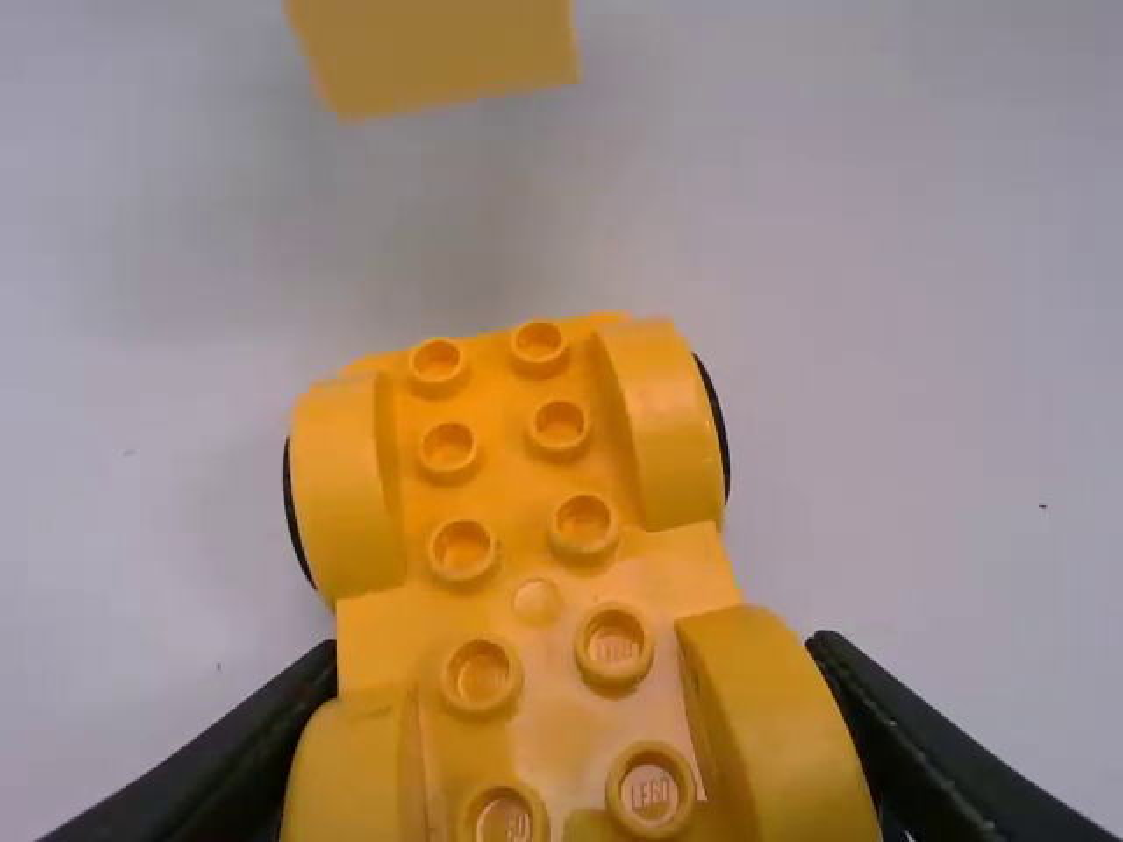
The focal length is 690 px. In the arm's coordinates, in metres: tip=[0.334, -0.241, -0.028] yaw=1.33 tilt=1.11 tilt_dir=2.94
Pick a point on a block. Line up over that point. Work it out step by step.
Block: at (441, 49)
Where the gripper would land: (580, 676)
Gap right in the picture ~ -0.012 m
Gap up in the picture ~ 0.057 m
Picture right, in the arm's axes = (cos(yaw), sin(yaw)) = (cos(1.33), sin(1.33)) = (0.238, 0.971)
Picture up, in the arm's axes = (-sin(yaw), cos(yaw)) = (-0.971, 0.238)
Move = gap right * picture right + gap up * picture up = -0.012 * (0.238, 0.971) + 0.057 * (-0.971, 0.238) = (-0.058, 0.002) m
Target = tip + move = (0.334, -0.241) + (-0.058, 0.002) = (0.276, -0.239) m
Distance to move = sqrt((-0.058)**2 + 0.002**2) = 0.058 m
Lined up already (within 0.02 m)? 0.058 >= 0.02, so no
